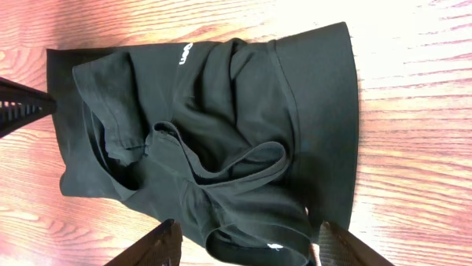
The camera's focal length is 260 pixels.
Please report the left/right offset of the garment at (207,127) from the gripper. Left by 3.9 centimeters.
How far forward must the end effector still travel before its fingertips draw even with the garment? 14.4 centimeters.
